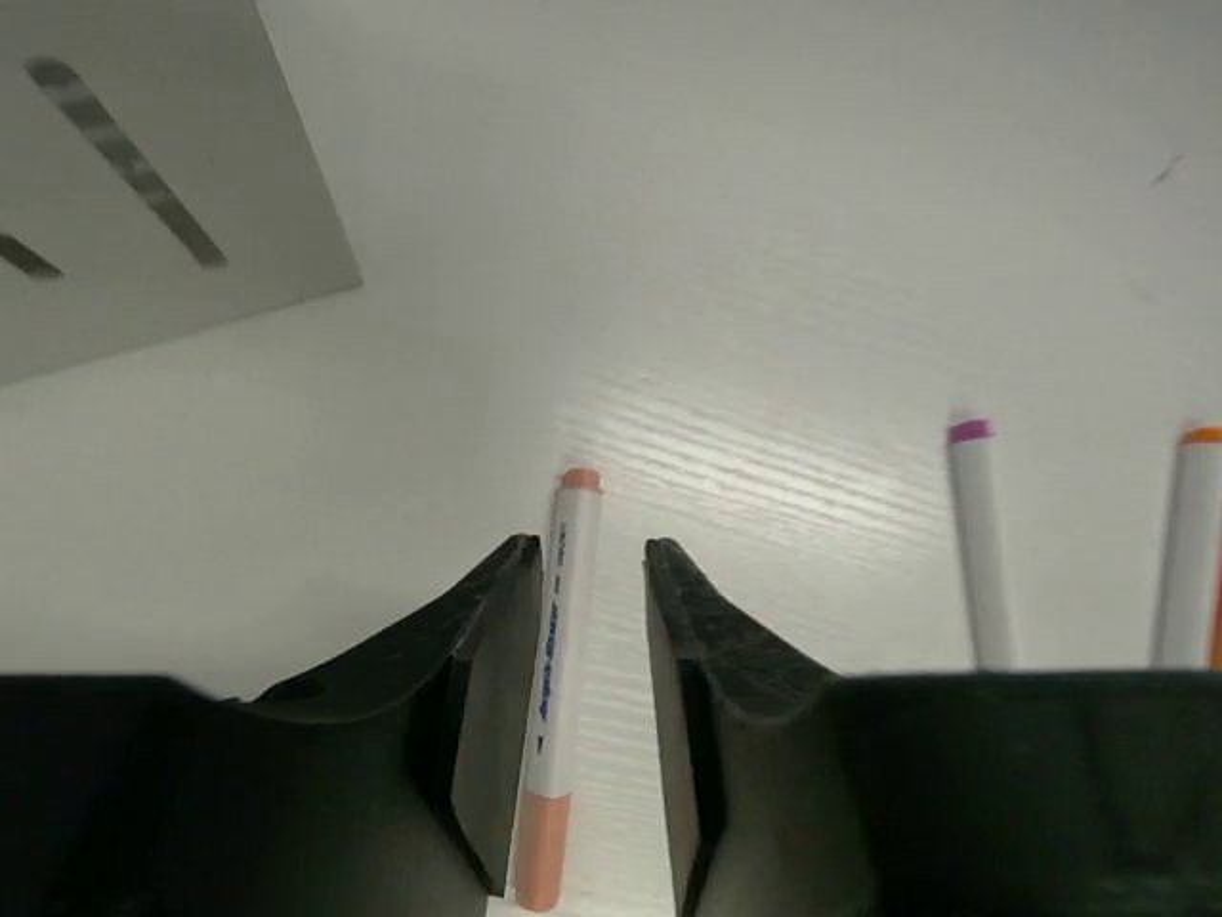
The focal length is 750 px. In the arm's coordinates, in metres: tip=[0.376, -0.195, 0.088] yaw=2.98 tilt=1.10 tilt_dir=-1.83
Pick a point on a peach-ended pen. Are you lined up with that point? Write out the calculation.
Peach-ended pen: at (579, 497)
Going straight down, the gripper lands at: (549, 572)
Error right in the picture ≈ 0.008 m
Error up in the picture ≈ 0.023 m
Picture right, in the arm's axes = (cos(yaw), sin(yaw)) = (cos(2.98), sin(2.98)) = (-0.987, 0.161)
Picture up, in the arm's axes = (-sin(yaw), cos(yaw)) = (-0.161, -0.987)
Move = error right · picture right + error up · picture up = 0.008 · (-0.987, 0.161) + 0.023 · (-0.161, -0.987) = (-0.012, -0.021) m
Target = tip + move = (0.376, -0.195) + (-0.012, -0.021) = (0.364, -0.216) m
Length of the move = √((-0.012)² + (-0.021)²) = 0.024 m
Lined up (within 0.02 m)? 0.024 ≥ 0.02, so no
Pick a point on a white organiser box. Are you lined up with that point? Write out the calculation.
White organiser box: at (167, 209)
Going straight down, the gripper lands at: (549, 572)
Error right in the picture ≈ -0.087 m
Error up in the picture ≈ 0.070 m
Picture right, in the arm's axes = (cos(yaw), sin(yaw)) = (cos(2.98), sin(2.98)) = (-0.987, 0.161)
Picture up, in the arm's axes = (-sin(yaw), cos(yaw)) = (-0.161, -0.987)
Move = error right · picture right + error up · picture up = -0.087 · (-0.987, 0.161) + 0.070 · (-0.161, -0.987) = (0.075, -0.083) m
Target = tip + move = (0.376, -0.195) + (0.075, -0.083) = (0.451, -0.278) m
Length of the move = √(0.075² + (-0.083)²) = 0.112 m
Lined up (within 0.02 m)? 0.112 ≥ 0.02, so no
